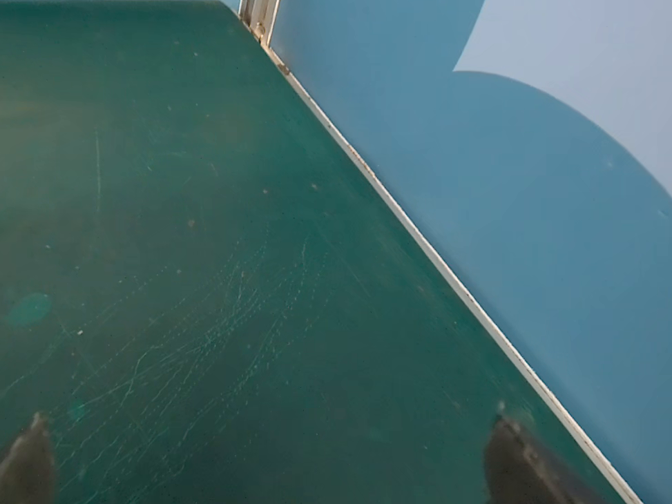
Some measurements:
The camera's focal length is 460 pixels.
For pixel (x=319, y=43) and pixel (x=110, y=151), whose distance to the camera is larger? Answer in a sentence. In this photo, of pixel (x=319, y=43) and pixel (x=110, y=151), the more distant one is pixel (x=319, y=43).
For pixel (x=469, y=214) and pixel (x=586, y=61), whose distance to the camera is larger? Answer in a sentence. In this photo, of pixel (x=469, y=214) and pixel (x=586, y=61), the more distant one is pixel (x=469, y=214).
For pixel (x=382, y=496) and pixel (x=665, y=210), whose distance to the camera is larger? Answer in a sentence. In this photo, of pixel (x=382, y=496) and pixel (x=665, y=210), the more distant one is pixel (x=665, y=210).
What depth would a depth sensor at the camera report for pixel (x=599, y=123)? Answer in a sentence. Pixel (x=599, y=123) sits 11.6 inches from the camera.
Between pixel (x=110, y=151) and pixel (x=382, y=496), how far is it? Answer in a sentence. The distance from pixel (x=382, y=496) to pixel (x=110, y=151) is 10.1 inches.
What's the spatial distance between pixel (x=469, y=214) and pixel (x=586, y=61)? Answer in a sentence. Pixel (x=586, y=61) lies at a distance from pixel (x=469, y=214) of about 4.9 inches.
